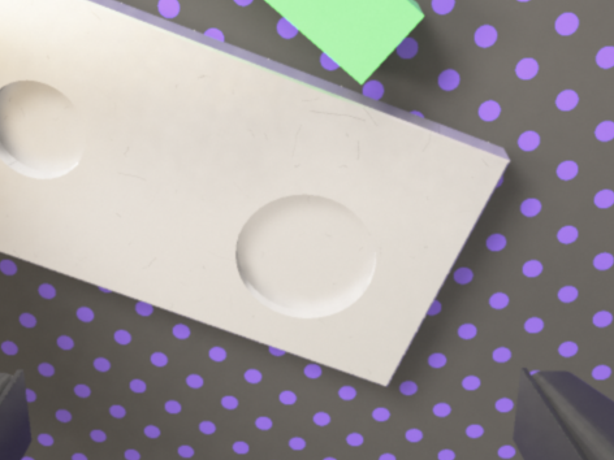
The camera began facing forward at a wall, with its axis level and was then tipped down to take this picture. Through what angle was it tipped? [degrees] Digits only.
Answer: 64
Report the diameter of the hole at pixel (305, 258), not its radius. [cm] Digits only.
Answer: 3.2
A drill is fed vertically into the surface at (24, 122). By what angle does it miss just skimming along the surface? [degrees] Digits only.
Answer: 90
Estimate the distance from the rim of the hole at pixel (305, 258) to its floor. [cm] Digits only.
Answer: 0.3
